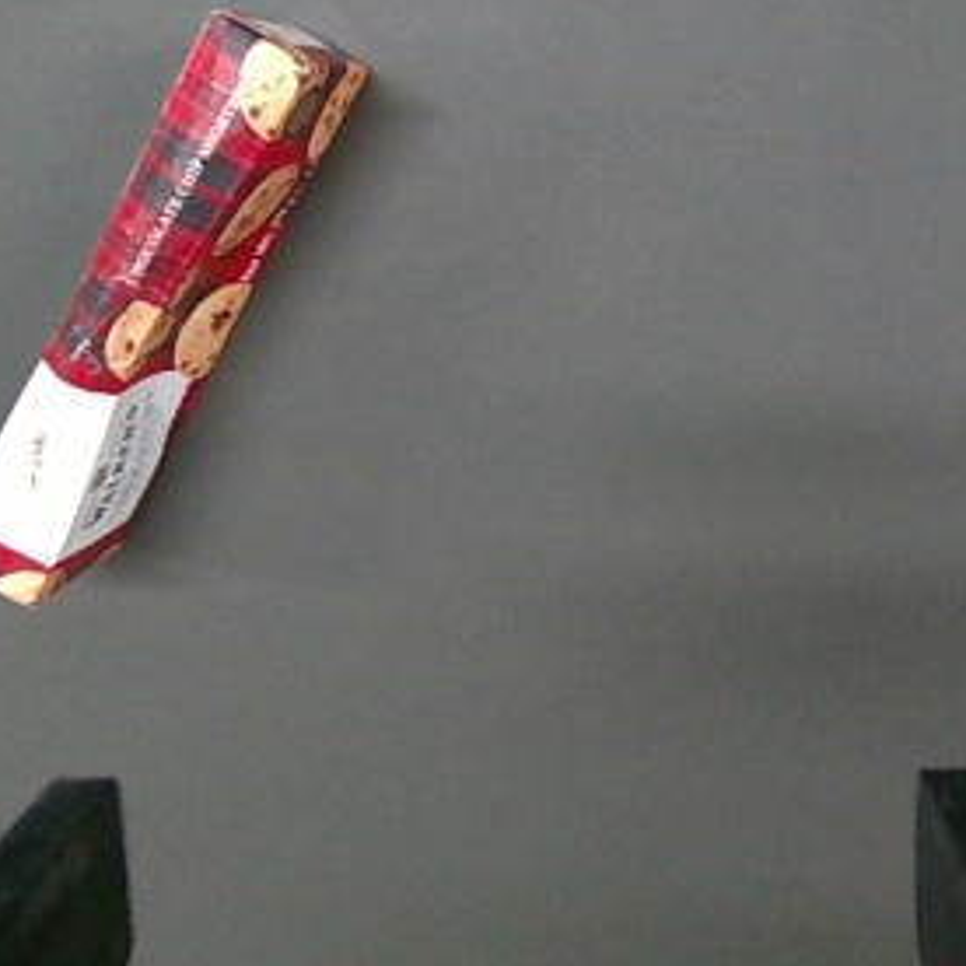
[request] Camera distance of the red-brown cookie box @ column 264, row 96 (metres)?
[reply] 0.449 m
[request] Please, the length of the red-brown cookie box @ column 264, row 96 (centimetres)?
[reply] 22.7 cm
